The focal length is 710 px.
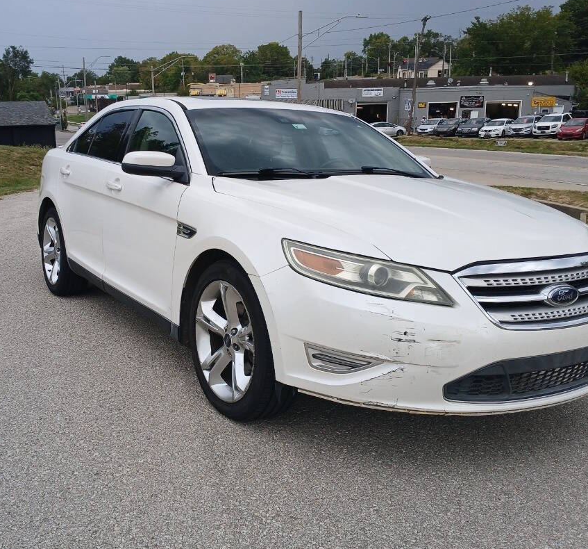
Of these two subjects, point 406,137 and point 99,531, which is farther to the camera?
point 406,137

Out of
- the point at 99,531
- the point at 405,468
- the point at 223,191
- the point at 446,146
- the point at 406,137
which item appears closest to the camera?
the point at 99,531

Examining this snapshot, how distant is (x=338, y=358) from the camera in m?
3.17

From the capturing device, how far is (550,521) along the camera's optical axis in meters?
2.88

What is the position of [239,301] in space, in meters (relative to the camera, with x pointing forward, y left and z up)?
(3.67, 0.28, -0.14)

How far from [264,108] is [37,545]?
3.29 meters

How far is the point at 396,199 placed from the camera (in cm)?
385

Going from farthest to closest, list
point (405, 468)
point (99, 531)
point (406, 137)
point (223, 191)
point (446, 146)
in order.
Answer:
point (406, 137) → point (446, 146) → point (223, 191) → point (405, 468) → point (99, 531)

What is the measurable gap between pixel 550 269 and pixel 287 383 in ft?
4.35

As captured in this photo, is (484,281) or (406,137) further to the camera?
(406,137)

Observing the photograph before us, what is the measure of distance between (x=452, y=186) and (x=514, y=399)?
5.70ft

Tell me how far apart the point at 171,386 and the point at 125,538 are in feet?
5.29

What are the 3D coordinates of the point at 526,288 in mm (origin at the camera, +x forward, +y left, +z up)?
(3182, -1050, -64)

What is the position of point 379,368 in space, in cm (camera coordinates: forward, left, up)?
(310, -37, -41)

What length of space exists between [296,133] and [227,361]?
1.74m

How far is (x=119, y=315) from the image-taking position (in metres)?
5.76

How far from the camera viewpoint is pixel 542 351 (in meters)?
3.13

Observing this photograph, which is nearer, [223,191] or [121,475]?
[121,475]

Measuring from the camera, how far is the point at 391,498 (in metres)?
3.05

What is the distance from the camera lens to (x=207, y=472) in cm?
327

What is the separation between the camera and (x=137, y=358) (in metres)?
4.80

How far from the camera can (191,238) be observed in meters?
3.96

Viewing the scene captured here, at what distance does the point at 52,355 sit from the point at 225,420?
1615mm
